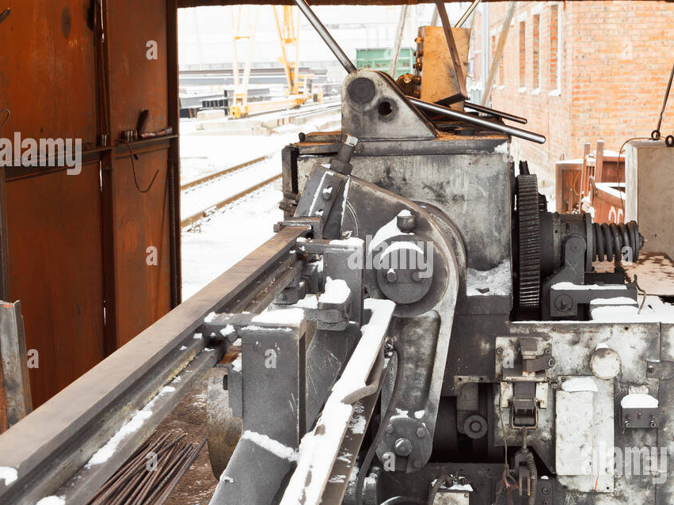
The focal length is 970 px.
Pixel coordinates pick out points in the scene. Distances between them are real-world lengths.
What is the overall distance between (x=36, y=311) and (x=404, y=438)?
2.69 m

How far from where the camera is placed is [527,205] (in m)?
3.60

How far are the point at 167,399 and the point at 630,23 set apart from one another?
1436cm

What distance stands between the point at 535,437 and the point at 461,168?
993 mm

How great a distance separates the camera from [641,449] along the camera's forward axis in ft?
10.9

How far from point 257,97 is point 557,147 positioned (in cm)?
2763

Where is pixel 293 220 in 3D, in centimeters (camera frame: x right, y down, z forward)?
(-14, -10, 312)

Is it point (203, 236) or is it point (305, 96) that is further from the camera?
point (305, 96)

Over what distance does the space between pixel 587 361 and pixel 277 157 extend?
22861 millimetres

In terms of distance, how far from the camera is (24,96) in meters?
5.03

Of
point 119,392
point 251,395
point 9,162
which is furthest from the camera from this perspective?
point 9,162

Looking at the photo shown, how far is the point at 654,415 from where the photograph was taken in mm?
3279

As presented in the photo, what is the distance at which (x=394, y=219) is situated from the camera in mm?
3076

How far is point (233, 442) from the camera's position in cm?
281

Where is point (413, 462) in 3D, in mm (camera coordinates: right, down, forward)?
(258, 714, 3266)

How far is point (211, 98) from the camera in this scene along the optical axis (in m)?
39.9

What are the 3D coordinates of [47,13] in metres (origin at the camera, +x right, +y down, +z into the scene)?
(-1.55, -1.28, 5.37)

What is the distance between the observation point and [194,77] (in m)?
51.6

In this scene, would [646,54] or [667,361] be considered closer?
[667,361]

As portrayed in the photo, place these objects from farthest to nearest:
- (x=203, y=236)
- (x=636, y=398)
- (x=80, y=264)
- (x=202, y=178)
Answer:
(x=202, y=178) > (x=203, y=236) > (x=80, y=264) > (x=636, y=398)

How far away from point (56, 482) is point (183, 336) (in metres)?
0.59

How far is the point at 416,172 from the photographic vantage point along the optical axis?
3489 millimetres

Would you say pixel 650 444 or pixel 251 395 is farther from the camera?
pixel 650 444
